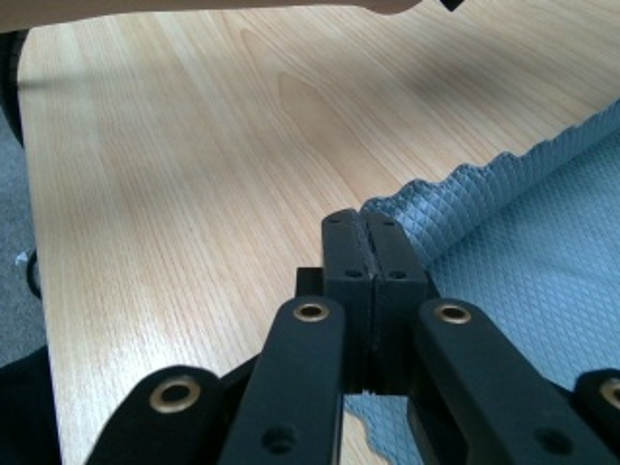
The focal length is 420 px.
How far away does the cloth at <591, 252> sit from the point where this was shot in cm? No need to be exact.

Approximately 16 centimetres.

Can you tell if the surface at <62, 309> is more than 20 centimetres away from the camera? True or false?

False.

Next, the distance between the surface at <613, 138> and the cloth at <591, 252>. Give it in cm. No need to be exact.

Approximately 7 centimetres.

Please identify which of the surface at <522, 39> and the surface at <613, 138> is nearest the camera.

The surface at <613, 138>.

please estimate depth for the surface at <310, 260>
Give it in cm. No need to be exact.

Approximately 17 centimetres.

